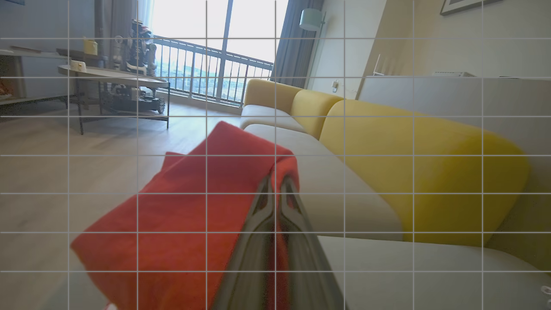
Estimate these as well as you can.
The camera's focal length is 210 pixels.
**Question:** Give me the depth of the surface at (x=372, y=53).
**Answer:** Looks like 1.74 m.

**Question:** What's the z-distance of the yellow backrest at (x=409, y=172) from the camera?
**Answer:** 0.78 m from the camera.

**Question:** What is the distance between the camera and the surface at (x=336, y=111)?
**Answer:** It's roughly 1.49 m from the lens.

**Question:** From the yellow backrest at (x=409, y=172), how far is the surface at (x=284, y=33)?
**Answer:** About 3.37 m, straight-line.

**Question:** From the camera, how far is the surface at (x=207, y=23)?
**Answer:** It's roughly 3.39 m from the lens.

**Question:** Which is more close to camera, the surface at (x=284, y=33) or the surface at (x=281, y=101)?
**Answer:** It's the surface at (x=281, y=101).

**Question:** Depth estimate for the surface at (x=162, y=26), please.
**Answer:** Around 3.33 m.

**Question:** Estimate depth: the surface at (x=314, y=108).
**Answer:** It's 1.89 m away.

